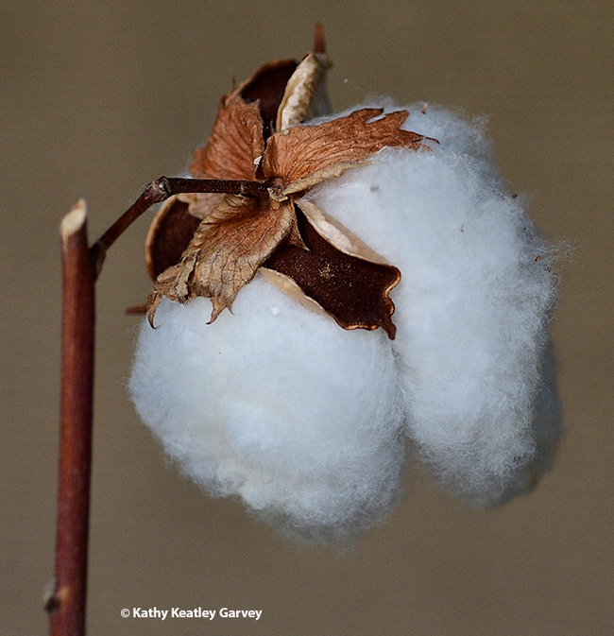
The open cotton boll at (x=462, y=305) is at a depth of 8 inches.
